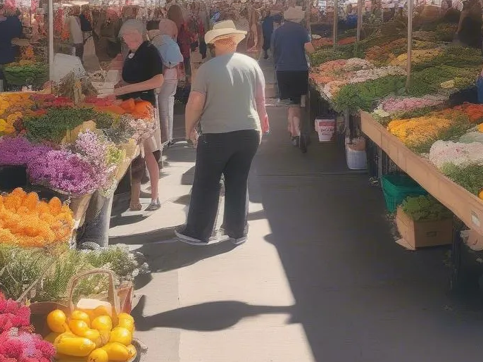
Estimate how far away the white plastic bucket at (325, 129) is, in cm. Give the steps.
Edge pixels: (325, 118), (325, 142)
Actual span: about 34.4 cm
Apparent span = 142 - 118 = 24 px
Focal length: about 760 px
Depth = focal length * actual span / apparent span = 760 * 34.4 / 24 = 1089.3 cm
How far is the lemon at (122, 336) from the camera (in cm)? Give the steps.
Edge pixels: (109, 336), (132, 336)
Actual span: about 9.9 cm
Apparent span = 132 - 109 = 23 px
Depth = focal length * actual span / apparent span = 760 * 9.9 / 23 = 327.1 cm
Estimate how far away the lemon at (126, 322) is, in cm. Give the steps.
Edge pixels: (121, 312), (133, 333)
Actual span: about 10.6 cm
Apparent span = sqrt((133 - 121)^2 + (333 - 312)^2) = 24 px
Depth = focal length * actual span / apparent span = 760 * 10.6 / 24 = 335.7 cm
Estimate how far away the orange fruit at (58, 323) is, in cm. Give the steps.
Edge pixels: (57, 309), (57, 334)
Actual span: about 11.0 cm
Apparent span = 334 - 309 = 25 px
Depth = focal length * actual span / apparent span = 760 * 11.0 / 25 = 334.4 cm
